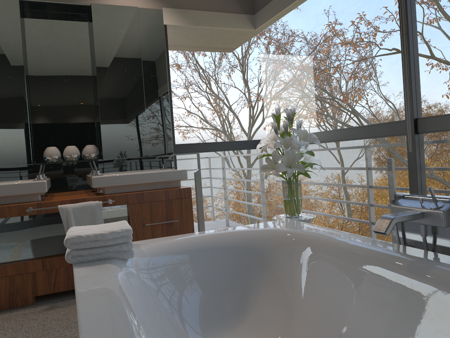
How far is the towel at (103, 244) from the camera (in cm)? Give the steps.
Edges: (64, 244), (132, 237)
Physical size ≈ 34.0 cm
Size in pixels = √((132 − 64)² + (244 − 237)²) = 68 px
Focal length ≈ 390 px
Depth = focal length × physical size ÷ size in pixels = 390 × 34.0 ÷ 68 = 195.0 cm
